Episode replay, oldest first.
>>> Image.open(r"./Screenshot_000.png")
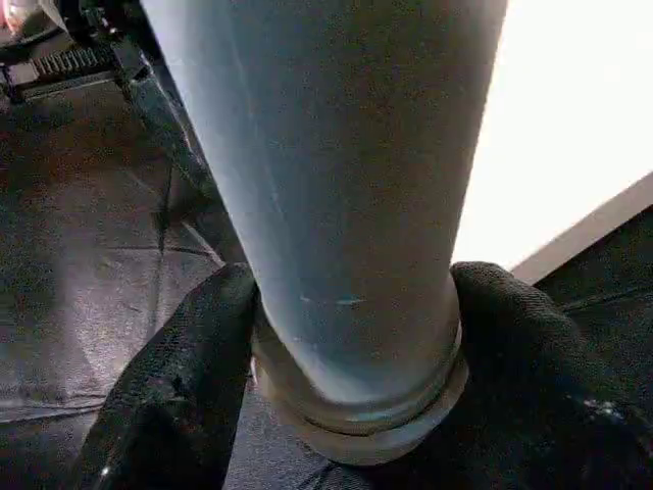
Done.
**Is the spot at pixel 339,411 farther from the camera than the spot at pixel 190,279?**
No

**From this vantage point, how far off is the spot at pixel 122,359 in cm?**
16.3 cm

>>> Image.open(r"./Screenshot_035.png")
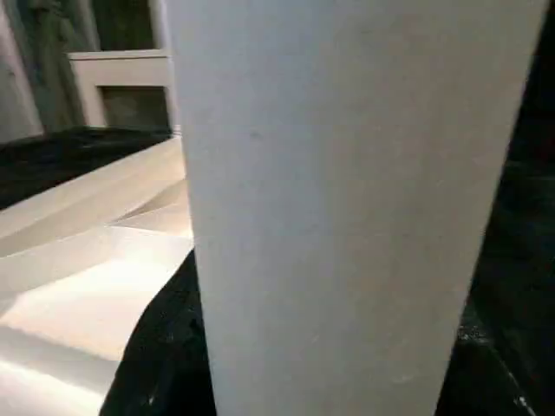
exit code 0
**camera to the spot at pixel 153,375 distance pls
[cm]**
6.0 cm

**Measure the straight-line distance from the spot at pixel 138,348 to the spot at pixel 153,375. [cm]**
0.6 cm

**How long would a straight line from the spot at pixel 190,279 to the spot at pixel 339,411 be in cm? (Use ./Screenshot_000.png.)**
11.6 cm

